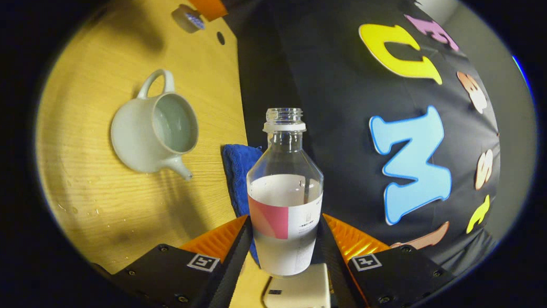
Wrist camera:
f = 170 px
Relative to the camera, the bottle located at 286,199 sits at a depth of 10.0 cm.
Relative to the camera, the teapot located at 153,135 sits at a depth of 9.5 cm.
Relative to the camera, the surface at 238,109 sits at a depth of 46.7 cm.
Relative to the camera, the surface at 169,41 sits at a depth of 19.5 cm.
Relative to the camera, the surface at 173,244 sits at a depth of 15.6 cm.
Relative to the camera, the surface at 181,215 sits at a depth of 19.4 cm.
